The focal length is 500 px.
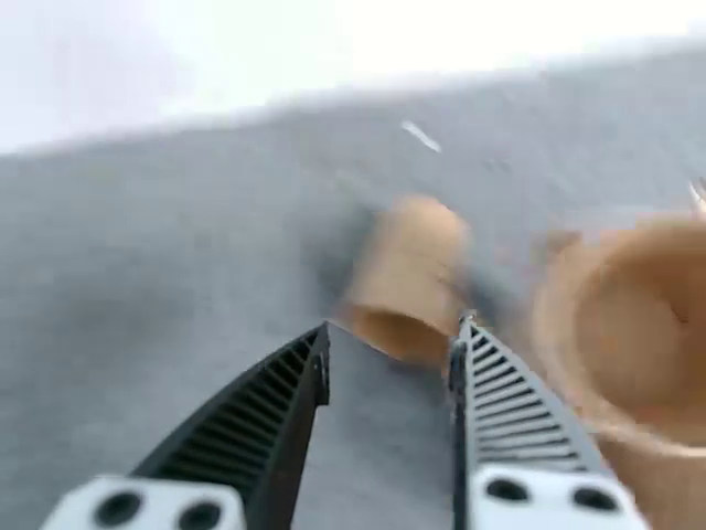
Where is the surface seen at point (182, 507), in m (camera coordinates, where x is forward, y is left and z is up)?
(0.072, 0.024, -0.035)

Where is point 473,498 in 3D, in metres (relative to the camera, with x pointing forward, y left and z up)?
(0.073, -0.018, -0.034)

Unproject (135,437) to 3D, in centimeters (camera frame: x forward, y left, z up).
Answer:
(33.6, 14.5, -11.6)

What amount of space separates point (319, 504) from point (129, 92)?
320 mm

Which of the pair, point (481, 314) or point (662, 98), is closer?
point (481, 314)

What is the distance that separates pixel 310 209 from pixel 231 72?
0.119 metres

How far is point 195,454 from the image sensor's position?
0.087m

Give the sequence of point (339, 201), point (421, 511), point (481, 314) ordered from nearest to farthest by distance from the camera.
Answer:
point (421, 511) → point (481, 314) → point (339, 201)

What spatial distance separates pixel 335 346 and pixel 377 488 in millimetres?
93

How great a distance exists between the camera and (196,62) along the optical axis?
36.1 centimetres

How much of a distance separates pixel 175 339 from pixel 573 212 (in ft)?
0.978

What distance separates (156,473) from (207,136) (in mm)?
365

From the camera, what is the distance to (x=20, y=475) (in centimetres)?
33.5

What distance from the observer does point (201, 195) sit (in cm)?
39.1

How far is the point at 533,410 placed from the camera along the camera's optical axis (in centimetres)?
9.3

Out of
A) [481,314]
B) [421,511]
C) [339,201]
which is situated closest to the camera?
[421,511]

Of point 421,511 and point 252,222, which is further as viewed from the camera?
point 252,222

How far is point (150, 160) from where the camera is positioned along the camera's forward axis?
40.5 cm

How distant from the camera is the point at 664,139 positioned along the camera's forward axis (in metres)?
0.370

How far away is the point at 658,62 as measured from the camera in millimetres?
391

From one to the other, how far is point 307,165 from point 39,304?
22.6cm

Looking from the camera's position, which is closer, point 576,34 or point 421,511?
point 421,511

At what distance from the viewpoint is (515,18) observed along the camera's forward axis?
0.382 metres
